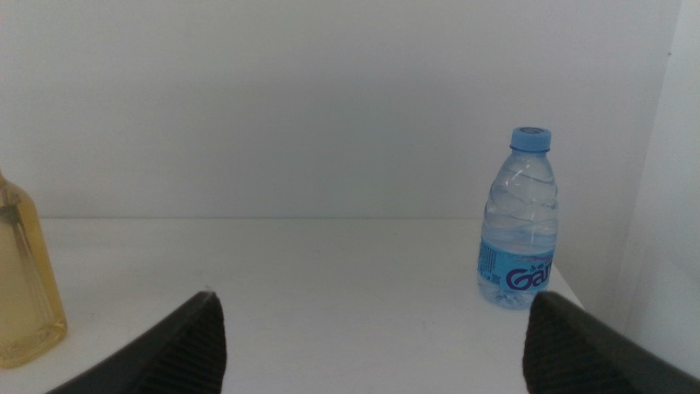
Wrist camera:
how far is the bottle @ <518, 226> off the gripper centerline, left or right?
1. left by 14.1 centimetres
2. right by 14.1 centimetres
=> 2. right by 14.1 centimetres
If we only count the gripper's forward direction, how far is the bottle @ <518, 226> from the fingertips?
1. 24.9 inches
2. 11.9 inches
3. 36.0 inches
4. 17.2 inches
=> 2. 11.9 inches
